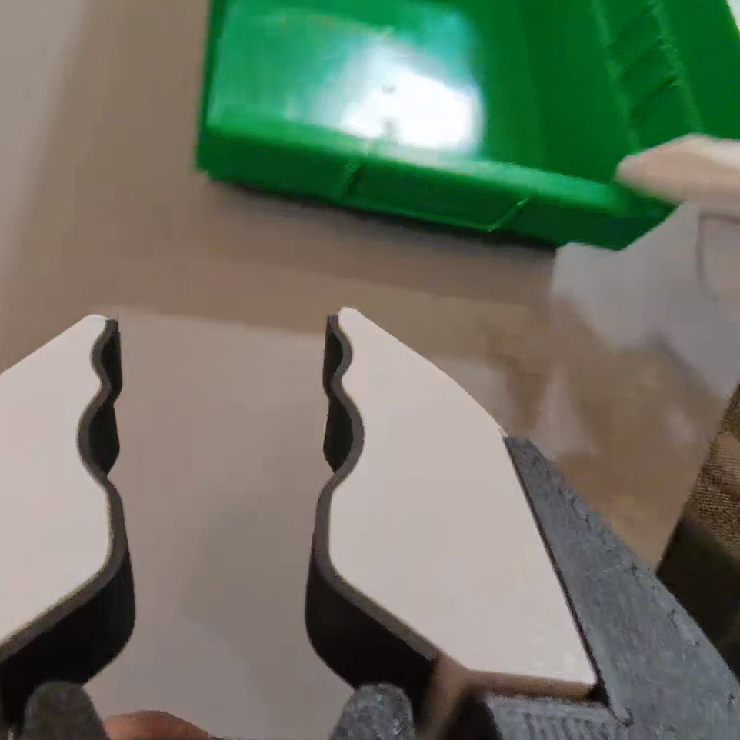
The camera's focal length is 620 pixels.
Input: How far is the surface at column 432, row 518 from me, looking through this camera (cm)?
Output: The depth is 8.4 cm.
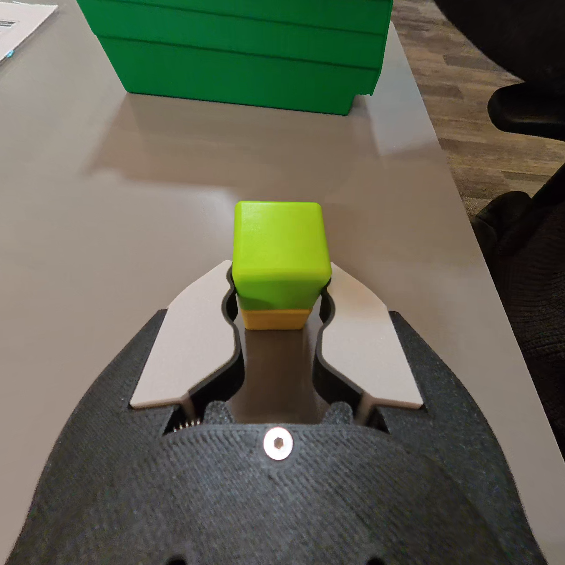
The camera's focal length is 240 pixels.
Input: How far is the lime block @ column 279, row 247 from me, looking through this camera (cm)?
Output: The depth is 10.2 cm.
